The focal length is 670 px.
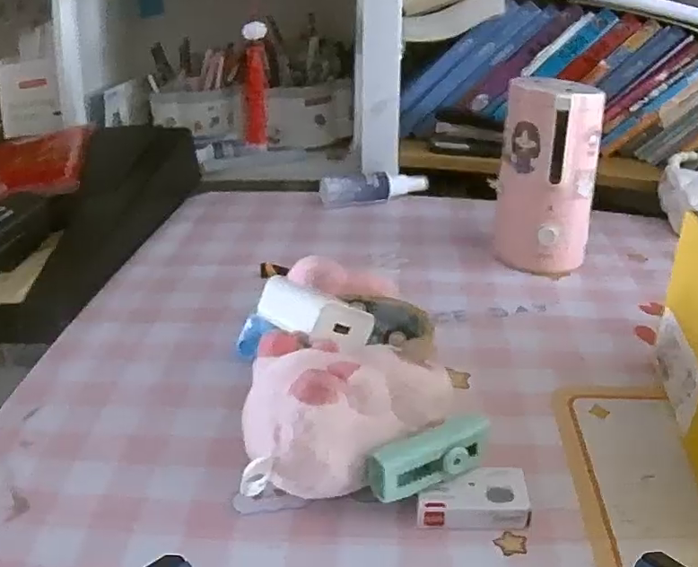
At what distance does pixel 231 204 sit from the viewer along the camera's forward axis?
28.88 inches

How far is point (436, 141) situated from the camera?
0.762 metres

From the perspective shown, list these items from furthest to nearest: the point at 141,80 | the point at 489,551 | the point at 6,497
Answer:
the point at 141,80 → the point at 6,497 → the point at 489,551

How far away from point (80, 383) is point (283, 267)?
0.213 metres

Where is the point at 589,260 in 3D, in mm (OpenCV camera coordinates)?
(222, -26, 599)

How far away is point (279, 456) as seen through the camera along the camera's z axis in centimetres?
29.3

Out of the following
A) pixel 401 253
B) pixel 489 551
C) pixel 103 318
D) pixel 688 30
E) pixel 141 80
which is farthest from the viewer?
pixel 141 80

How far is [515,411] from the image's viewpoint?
0.391 meters

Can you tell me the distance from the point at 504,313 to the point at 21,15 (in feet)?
3.159

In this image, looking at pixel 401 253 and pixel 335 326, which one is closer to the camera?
pixel 335 326

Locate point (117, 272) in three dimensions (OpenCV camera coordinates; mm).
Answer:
(-208, -15, 584)

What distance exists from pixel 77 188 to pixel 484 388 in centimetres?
46.9

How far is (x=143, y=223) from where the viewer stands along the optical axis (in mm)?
651

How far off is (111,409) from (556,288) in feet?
1.183

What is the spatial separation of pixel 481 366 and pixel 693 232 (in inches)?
6.49

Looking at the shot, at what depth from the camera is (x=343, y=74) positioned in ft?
2.965

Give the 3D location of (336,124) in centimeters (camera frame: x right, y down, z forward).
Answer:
(-1.9, -21.7, 89.6)

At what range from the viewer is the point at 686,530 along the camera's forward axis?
0.969 feet

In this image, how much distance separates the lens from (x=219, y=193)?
76.6 centimetres

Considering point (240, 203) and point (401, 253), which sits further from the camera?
point (240, 203)

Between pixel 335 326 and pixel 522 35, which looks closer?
pixel 335 326

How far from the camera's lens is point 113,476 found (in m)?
0.343

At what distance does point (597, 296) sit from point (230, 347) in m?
0.297
